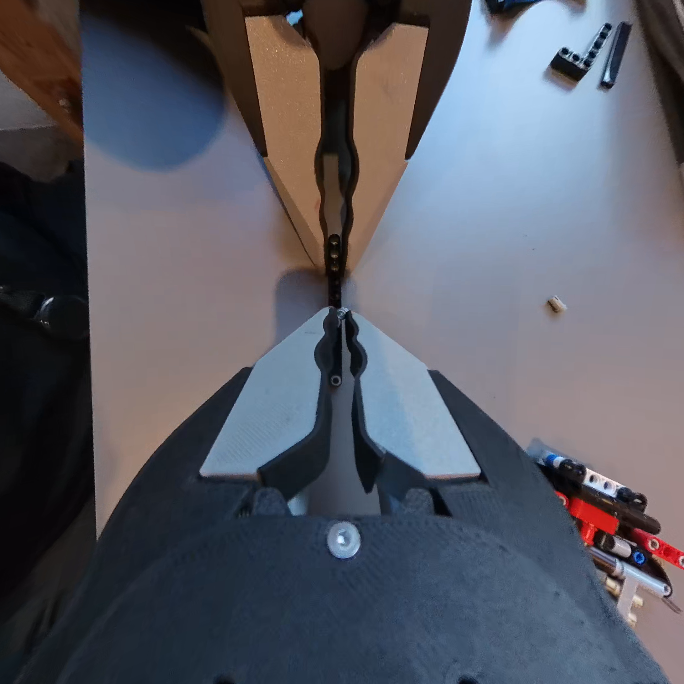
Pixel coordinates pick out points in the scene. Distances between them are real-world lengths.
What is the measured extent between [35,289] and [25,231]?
2.49 inches

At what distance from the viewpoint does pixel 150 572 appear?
0.150 feet

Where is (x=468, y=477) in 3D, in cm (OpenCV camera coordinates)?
(2.8, 3.0, 6.4)

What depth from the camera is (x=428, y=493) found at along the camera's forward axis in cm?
6.0

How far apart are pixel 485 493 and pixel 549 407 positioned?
0.462 feet

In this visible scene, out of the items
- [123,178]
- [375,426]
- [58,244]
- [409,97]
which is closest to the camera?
[375,426]

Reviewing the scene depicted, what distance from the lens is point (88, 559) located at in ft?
0.709

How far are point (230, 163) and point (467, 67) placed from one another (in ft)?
0.549

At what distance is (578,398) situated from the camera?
0.555ft

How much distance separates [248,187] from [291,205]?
0.059 m

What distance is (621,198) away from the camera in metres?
0.183

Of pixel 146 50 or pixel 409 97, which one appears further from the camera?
pixel 146 50

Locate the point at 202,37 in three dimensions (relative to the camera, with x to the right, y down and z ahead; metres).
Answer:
(-0.089, -0.194, 0.183)

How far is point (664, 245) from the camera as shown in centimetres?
18.1

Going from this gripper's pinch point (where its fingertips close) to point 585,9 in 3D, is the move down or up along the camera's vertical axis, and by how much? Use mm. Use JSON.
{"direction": "up", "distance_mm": 213}

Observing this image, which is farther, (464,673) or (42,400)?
(42,400)

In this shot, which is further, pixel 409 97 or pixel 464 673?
pixel 409 97

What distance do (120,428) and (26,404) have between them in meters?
0.075

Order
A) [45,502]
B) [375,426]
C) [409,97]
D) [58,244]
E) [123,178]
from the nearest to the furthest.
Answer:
[375,426]
[409,97]
[123,178]
[45,502]
[58,244]

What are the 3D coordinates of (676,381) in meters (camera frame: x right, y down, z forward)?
(0.200, 0.024, 0.172)

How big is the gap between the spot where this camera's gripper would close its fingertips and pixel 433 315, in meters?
0.058

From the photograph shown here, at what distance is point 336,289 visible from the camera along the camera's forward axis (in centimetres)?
16.4

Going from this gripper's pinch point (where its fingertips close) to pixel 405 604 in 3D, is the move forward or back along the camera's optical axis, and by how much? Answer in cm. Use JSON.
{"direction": "back", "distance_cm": 11.0}

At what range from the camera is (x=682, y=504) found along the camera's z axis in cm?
16.5

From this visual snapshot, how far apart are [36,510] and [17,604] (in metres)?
0.082

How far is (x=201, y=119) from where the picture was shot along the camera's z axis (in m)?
0.177

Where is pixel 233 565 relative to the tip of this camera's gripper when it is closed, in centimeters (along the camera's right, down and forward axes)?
(-1.7, 5.0, -10.6)
